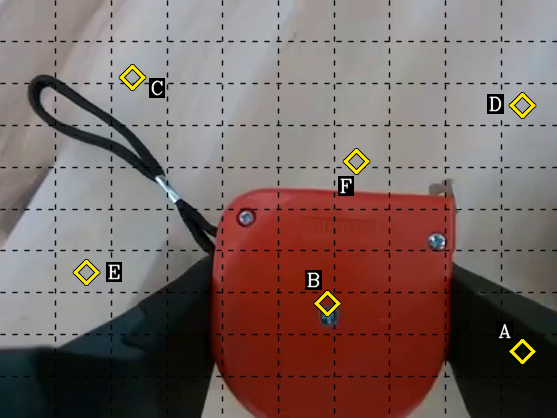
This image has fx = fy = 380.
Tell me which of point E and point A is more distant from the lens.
It would be point E.

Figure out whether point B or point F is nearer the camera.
Point B sits closer.

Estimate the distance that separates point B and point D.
About 0.114 m apart.

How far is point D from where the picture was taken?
Roughly 0.137 m.

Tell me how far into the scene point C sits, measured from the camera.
Point C sits about 0.130 m away.

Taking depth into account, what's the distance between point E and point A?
I'd say 0.118 m.

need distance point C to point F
roughly 0.082 m

